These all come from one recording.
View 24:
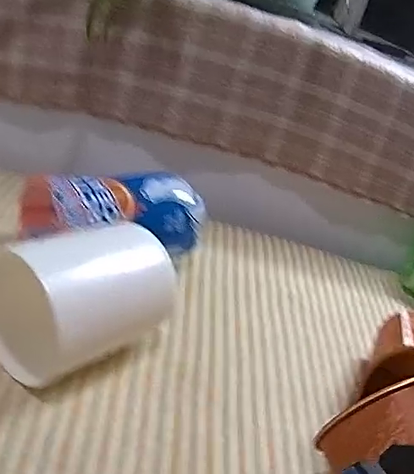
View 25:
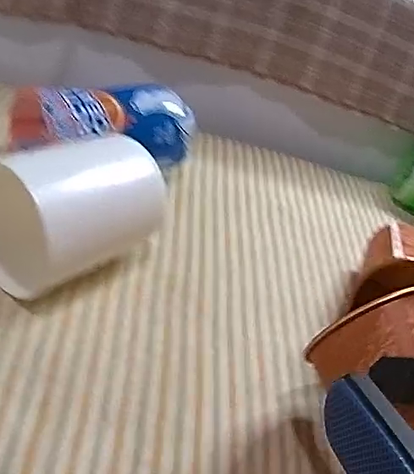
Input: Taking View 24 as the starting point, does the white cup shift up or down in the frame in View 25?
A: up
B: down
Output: A
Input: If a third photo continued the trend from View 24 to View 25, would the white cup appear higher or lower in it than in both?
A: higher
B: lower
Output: A
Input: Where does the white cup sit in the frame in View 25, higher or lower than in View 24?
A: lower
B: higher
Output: B
